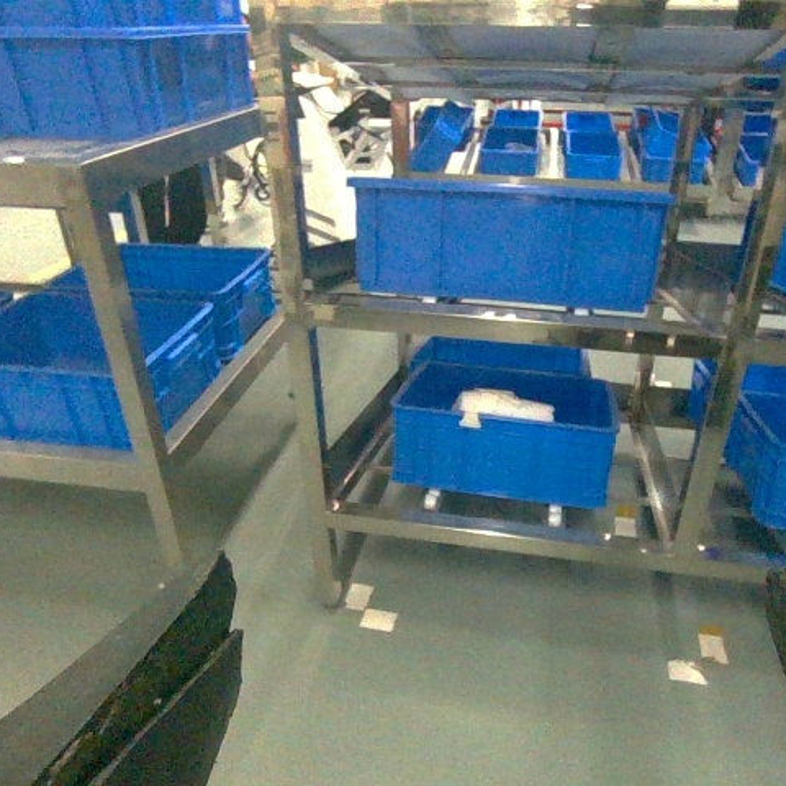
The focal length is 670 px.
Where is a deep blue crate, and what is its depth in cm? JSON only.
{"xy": [555, 462], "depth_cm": 121.5}
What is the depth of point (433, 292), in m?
1.028
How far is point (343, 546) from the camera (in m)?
1.521
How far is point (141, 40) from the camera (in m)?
1.071
